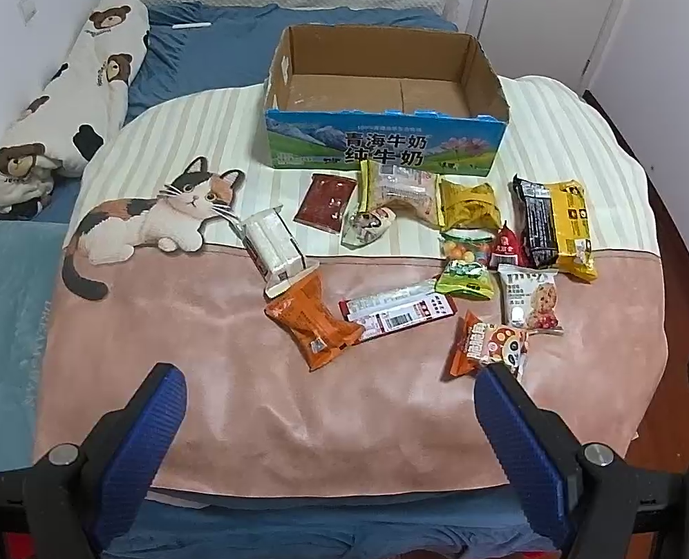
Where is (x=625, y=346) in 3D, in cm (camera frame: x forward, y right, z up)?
(50.5, 40.1, -10.2)

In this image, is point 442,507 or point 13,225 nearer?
point 442,507

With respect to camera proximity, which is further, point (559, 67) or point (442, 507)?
point (559, 67)

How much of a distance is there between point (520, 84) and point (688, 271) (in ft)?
5.131

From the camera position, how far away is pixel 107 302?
48.7 centimetres

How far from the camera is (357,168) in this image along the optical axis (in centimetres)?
59.1

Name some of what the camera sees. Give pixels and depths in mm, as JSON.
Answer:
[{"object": "cat-print blanket", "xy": [214, 374], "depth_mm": 470}, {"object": "red-white bar", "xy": [397, 313], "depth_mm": 521}, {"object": "open cardboard box", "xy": [383, 116], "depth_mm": 503}, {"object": "black-yellow pack", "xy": [555, 217], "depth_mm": 544}, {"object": "bear-print bolster", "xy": [68, 120], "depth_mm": 935}, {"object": "panda pack", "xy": [488, 347], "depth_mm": 469}]

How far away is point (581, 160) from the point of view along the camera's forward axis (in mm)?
620

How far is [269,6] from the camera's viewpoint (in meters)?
1.519

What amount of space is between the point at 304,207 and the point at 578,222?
38.8 cm

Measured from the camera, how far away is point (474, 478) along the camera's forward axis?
1.569 ft

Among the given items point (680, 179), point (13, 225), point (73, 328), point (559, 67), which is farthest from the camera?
point (559, 67)

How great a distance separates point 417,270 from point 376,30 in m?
0.412

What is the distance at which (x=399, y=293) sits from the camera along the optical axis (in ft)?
1.753

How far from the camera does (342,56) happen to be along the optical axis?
2.186 ft

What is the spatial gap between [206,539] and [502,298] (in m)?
0.603

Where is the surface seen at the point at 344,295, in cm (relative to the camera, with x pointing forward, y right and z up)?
(53.1, 0.0, -2.0)

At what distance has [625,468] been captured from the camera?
0.259 feet
